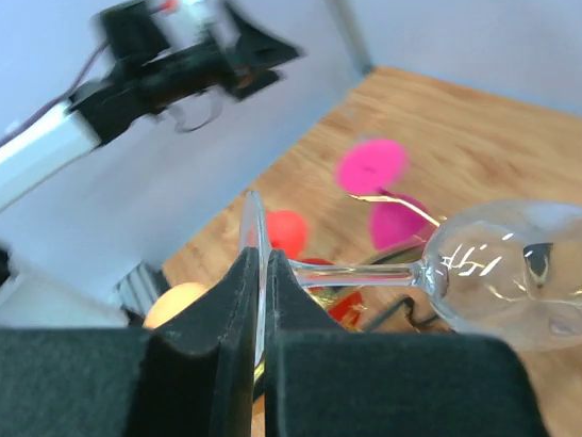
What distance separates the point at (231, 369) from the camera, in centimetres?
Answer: 6.2 centimetres
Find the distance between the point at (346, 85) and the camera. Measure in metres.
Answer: 1.049 metres
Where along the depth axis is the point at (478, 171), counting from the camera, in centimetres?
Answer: 69.6 centimetres
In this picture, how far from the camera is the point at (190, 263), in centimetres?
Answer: 88.4 centimetres
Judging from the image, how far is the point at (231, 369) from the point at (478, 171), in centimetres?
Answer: 71.8 centimetres
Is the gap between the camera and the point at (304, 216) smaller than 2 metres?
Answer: yes
